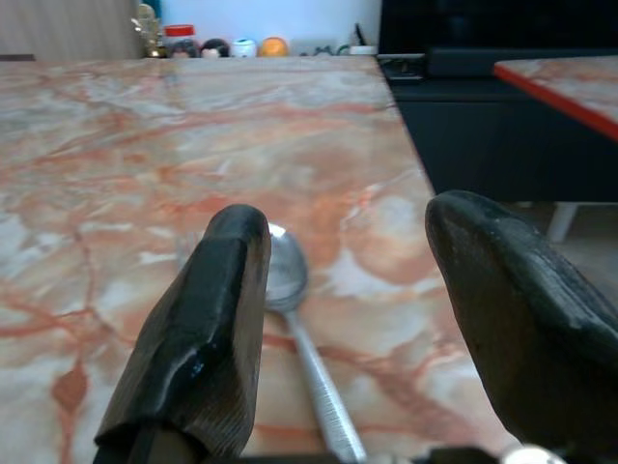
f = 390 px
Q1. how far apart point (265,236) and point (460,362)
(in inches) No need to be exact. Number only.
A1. 5

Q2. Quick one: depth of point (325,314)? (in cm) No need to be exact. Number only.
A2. 20

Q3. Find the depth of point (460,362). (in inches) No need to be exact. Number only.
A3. 7

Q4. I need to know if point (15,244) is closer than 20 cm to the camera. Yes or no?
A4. No

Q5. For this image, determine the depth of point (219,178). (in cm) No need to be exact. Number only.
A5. 34

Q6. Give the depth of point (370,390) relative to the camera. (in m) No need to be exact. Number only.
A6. 0.16

